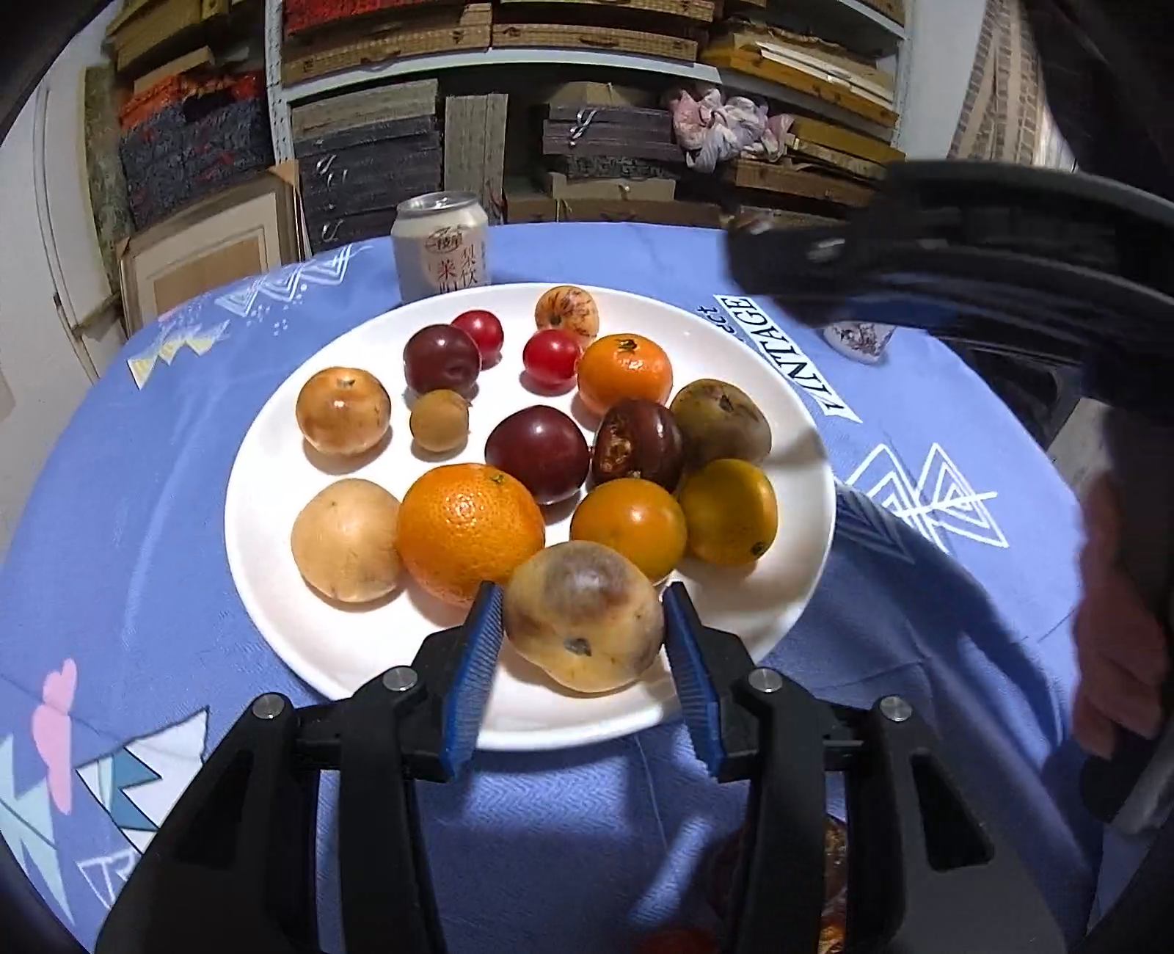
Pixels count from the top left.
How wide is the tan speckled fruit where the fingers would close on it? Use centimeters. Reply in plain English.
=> I'd put it at 4.3 cm.
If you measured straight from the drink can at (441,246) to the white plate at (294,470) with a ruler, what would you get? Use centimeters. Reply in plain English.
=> The distance is about 15.8 cm.
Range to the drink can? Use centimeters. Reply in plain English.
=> 23.8 cm.
